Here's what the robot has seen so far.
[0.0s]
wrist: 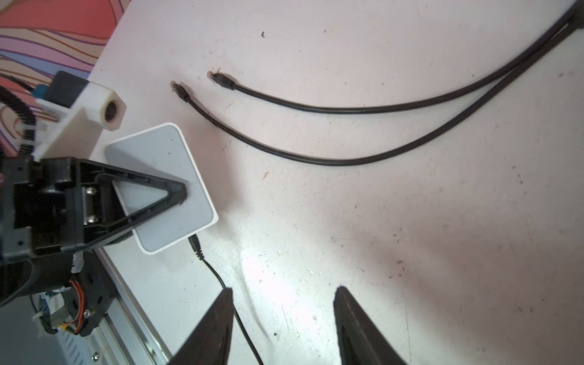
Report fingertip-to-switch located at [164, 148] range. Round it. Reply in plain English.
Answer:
Measured from the fingertips, the switch located at [164, 148] is 17 cm away.
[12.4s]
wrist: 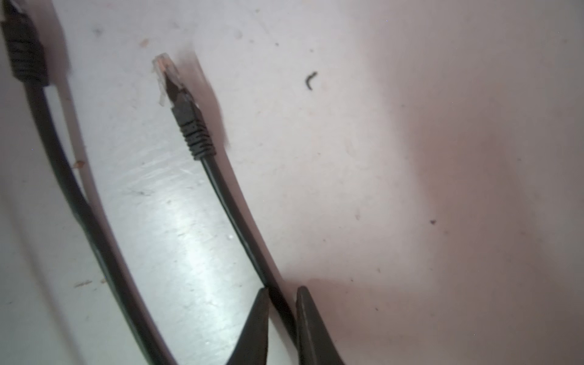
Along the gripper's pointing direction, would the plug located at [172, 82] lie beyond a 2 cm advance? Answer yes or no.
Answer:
yes
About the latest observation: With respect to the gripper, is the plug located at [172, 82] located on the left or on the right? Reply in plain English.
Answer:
To center on the plug located at [172, 82], the arm must translate left.
